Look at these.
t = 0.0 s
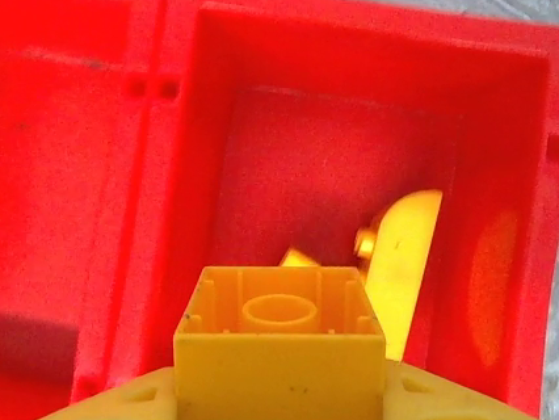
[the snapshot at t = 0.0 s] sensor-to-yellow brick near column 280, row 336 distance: 7 cm.
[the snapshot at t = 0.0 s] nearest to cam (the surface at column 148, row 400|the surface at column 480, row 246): The surface at column 148, row 400.
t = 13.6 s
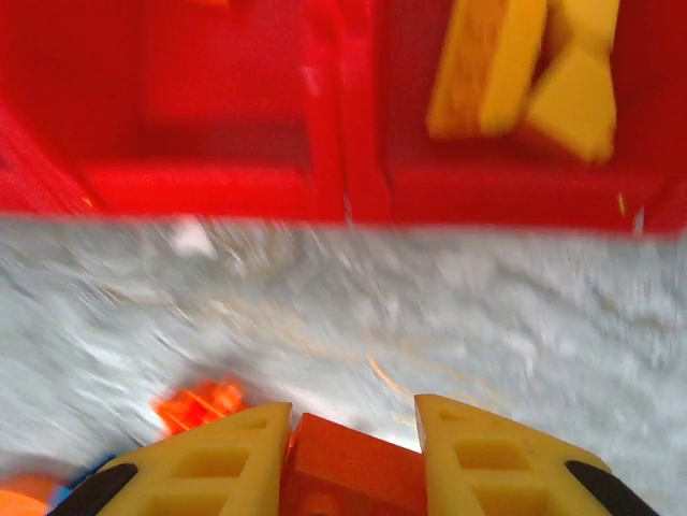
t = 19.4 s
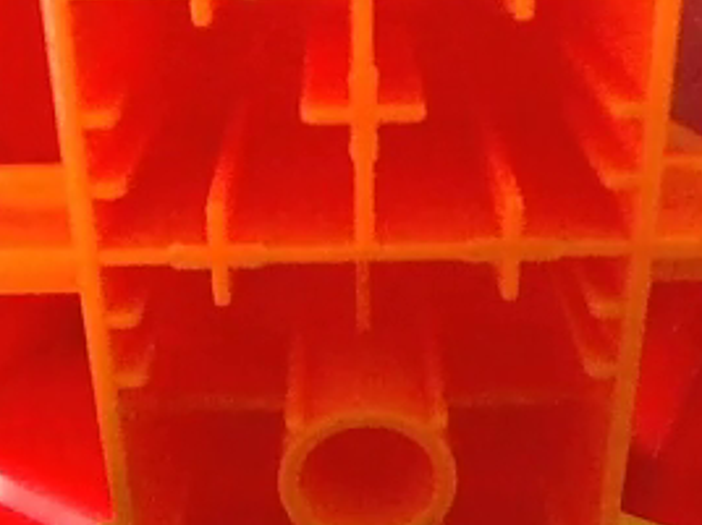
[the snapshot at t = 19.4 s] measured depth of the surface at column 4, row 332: 15 cm.
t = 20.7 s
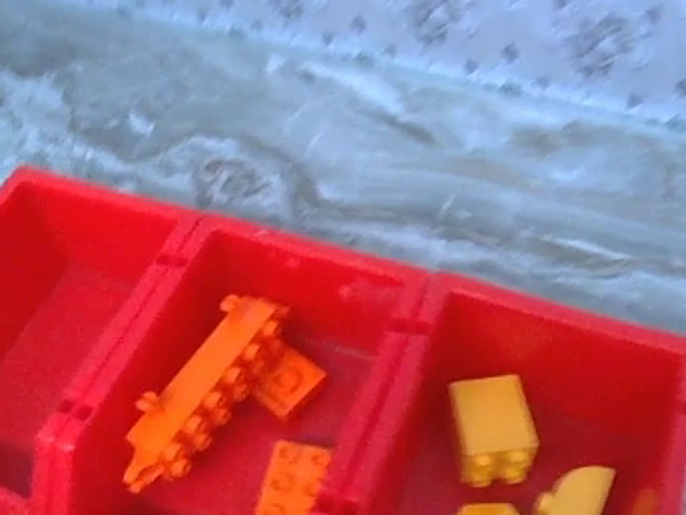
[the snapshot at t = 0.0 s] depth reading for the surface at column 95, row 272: 15 cm.
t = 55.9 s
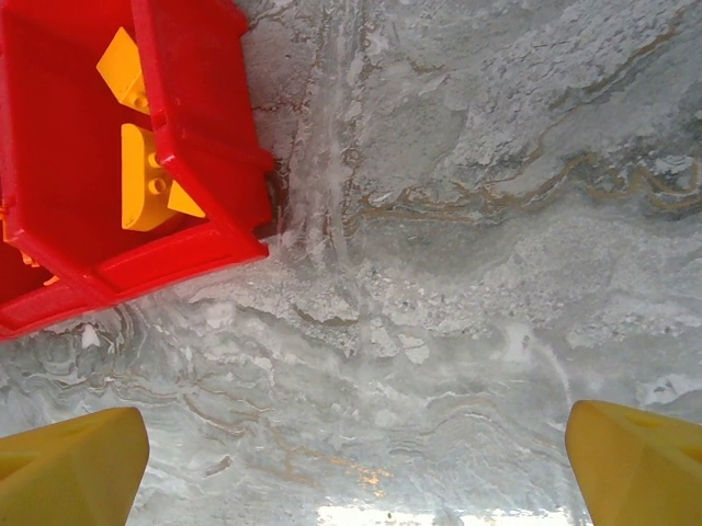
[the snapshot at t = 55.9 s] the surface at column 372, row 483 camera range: 21 cm.
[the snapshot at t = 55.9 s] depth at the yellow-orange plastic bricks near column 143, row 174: 24 cm.
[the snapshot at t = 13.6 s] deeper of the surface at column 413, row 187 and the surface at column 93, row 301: The surface at column 93, row 301.
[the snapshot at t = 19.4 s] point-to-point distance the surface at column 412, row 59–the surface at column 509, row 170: 1 cm.
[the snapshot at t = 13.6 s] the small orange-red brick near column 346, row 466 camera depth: 8 cm.
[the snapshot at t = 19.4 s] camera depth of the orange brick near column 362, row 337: 7 cm.
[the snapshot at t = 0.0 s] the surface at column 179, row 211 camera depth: 15 cm.
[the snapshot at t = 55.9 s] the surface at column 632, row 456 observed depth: 7 cm.
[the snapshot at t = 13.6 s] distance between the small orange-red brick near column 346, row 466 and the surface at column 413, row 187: 10 cm.
